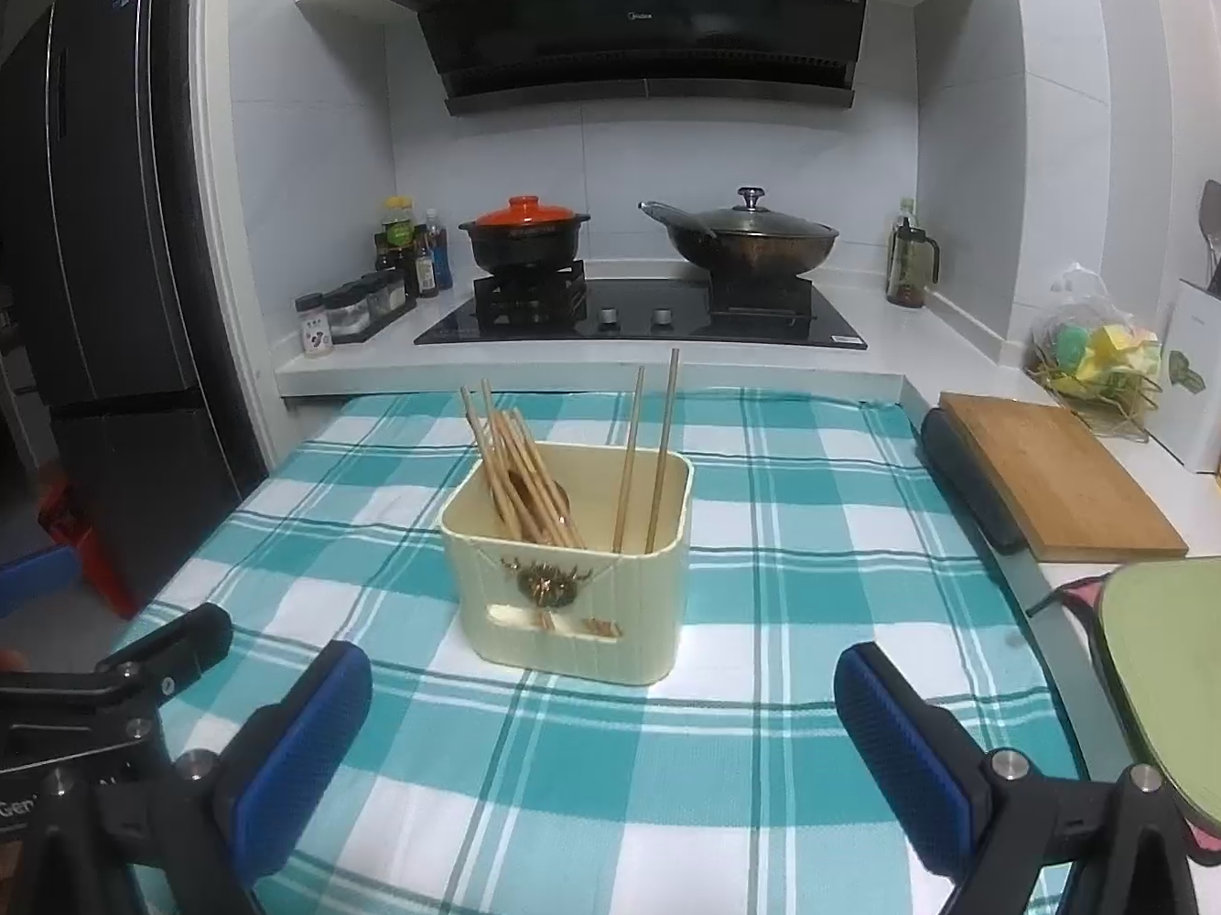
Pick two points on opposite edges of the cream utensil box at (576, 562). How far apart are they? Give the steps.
True size: about 15.3 cm
Edge pixels: (447, 553), (685, 570)
Apparent size = sqrt((685 - 447)^2 + (570 - 553)^2) = 239 px
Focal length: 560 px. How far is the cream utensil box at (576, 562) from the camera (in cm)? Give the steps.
Depth = focal length * true size / apparent size = 560 * 15.3 / 239 = 35.8 cm
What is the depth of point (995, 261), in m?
0.733
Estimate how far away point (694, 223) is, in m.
0.755
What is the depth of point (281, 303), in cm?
85.6
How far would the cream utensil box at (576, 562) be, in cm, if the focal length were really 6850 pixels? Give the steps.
Depth = focal length * true size / apparent size = 6850 * 15.3 / 239 = 438.5 cm
